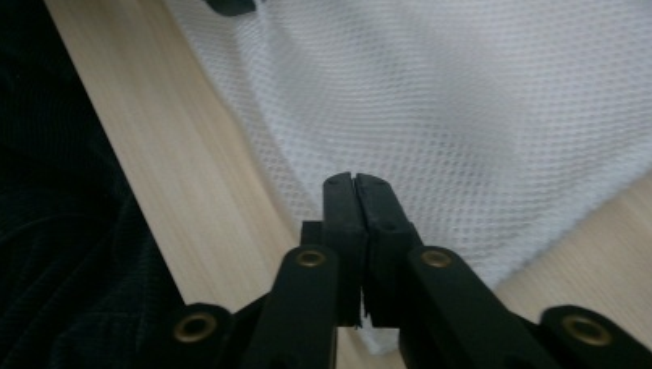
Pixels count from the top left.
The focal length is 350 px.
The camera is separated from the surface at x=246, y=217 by 0.169 m.
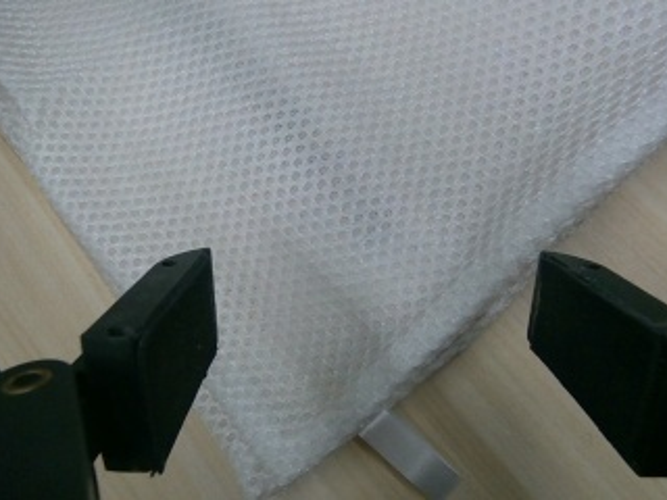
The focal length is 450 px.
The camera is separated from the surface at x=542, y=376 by 0.129 m.
